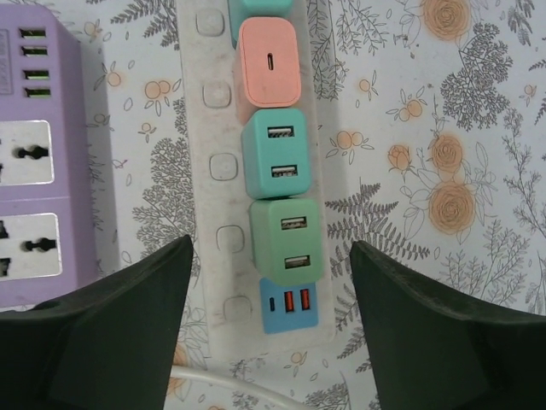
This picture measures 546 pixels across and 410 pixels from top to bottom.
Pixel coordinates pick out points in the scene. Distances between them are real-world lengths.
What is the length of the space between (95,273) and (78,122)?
9.2 cm

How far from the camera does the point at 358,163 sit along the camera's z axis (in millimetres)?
241

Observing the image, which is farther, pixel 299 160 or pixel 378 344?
pixel 299 160

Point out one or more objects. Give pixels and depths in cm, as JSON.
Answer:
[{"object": "pink plug", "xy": [271, 61], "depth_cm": 15.8}, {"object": "green plug", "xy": [287, 239], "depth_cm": 15.4}, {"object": "blue USB panel", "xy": [288, 303], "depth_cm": 20.1}, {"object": "teal plug", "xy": [275, 154], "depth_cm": 15.3}, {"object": "purple socket strip", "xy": [34, 162], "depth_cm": 17.6}]

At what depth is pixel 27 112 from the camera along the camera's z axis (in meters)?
0.176

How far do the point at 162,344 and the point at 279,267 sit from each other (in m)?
0.060

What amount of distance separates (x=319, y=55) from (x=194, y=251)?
0.526ft

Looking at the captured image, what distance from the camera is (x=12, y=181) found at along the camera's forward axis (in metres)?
0.175

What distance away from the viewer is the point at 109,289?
0.087 m

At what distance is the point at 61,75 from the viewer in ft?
0.590

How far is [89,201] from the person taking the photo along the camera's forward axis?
20.5cm

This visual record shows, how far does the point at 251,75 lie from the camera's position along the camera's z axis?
155 millimetres

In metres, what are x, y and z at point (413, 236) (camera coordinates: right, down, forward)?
(0.103, 0.024, 0.249)

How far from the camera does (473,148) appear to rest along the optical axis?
0.258 meters

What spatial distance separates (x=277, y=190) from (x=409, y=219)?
0.453ft

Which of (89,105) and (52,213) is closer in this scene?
(52,213)

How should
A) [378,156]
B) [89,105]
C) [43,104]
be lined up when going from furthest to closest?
[378,156] → [89,105] → [43,104]

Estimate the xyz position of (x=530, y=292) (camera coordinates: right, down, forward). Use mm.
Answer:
(205, 71, 267)
